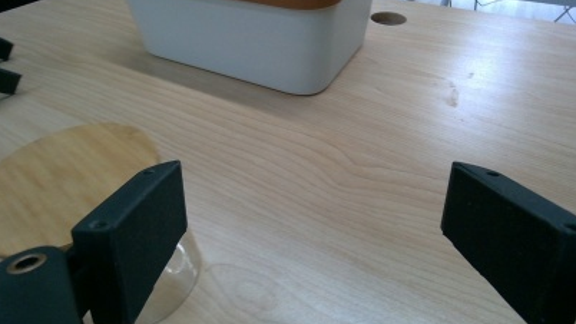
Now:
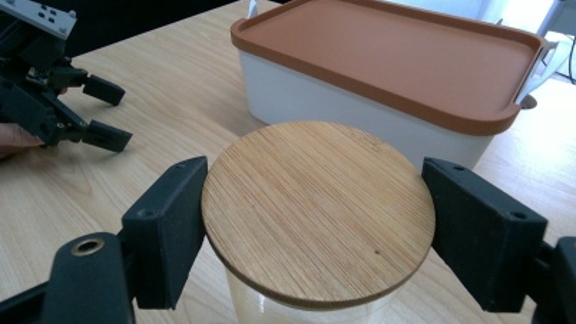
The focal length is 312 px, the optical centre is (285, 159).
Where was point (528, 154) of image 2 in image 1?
[393, 54]
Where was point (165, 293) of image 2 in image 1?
on the gripper
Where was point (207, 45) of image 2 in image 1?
[107, 5]
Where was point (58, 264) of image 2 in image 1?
on the gripper
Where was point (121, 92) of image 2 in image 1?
[8, 45]
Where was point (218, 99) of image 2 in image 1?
[116, 46]
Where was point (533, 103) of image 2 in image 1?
[402, 20]
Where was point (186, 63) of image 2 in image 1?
[85, 21]
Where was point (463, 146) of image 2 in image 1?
[309, 25]
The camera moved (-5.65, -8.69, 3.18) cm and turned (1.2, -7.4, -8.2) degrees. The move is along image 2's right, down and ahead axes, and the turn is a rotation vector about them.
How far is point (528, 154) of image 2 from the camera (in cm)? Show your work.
Same point in image 1: (393, 54)
Lens distortion: small
Without the rotation = (393, 54) rotated by (-1.2, 7.4, 8.2) degrees = (454, 76)
Parallax in y = 76 - 154 = -78 px
Pixels from centre = 76 - 159 = -83 px
Depth = (focal length * move down - pixels from centre * move ahead) / parallax = (312 * (-8.69) - (-83) * 3.18) / (-78) = (-2711.28 - (-263.94)) / (-78) = -2447.34 / (-78) = 31.4 cm
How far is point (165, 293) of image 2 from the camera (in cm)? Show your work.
Same point in image 1: it moves with the camera, so can't triangulate
Depth by eye: about 6.7 cm
